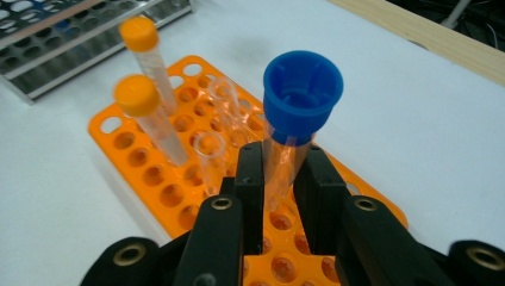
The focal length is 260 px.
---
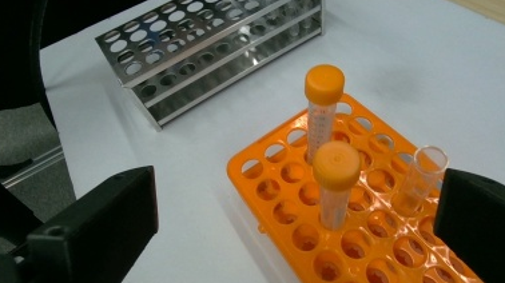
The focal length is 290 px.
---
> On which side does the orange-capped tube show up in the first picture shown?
Left
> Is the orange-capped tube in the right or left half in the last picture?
Right
